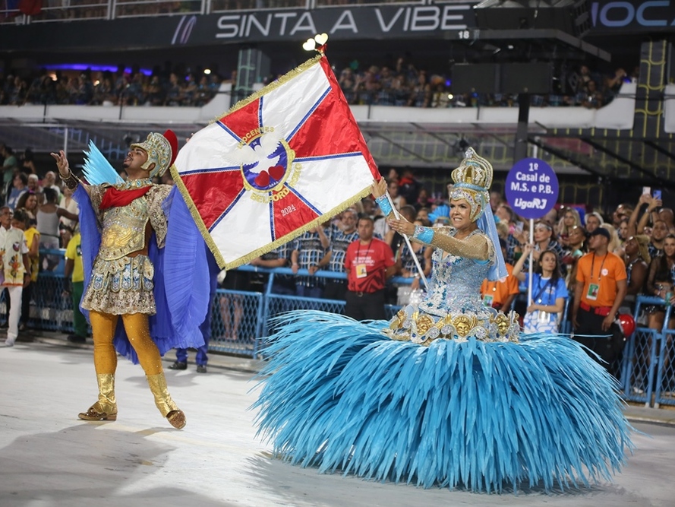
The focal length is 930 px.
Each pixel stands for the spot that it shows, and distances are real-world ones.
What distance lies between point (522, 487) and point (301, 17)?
64.9 feet

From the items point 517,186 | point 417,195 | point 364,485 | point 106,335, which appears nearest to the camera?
point 364,485

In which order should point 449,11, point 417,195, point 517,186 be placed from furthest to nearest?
point 449,11 → point 417,195 → point 517,186

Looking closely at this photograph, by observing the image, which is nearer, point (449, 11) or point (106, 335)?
point (106, 335)

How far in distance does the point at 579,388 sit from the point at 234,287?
23.0ft

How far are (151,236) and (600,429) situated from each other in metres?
3.28

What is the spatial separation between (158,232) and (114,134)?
13.3 meters

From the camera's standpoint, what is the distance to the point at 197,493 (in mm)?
4566

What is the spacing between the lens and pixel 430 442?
5117 mm

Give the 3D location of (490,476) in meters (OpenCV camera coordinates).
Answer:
(0.83, 1.22, 5.10)

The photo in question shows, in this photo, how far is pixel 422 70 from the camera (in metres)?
24.6

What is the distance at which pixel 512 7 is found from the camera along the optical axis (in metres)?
11.0

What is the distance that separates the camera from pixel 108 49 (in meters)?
26.7

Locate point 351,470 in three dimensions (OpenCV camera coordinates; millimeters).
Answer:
(84, 1269, 5457)

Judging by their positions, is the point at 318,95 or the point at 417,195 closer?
the point at 318,95

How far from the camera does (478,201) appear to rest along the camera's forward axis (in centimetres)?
581

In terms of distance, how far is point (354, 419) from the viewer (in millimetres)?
5234

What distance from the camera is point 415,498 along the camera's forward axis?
4.89 metres

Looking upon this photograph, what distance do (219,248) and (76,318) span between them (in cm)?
609

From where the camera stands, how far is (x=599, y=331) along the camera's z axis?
9.66 metres

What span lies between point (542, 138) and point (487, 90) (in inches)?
332

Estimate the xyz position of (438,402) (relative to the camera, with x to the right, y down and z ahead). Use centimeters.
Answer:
(56, 82, 514)

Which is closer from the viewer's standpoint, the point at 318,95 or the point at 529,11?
the point at 318,95
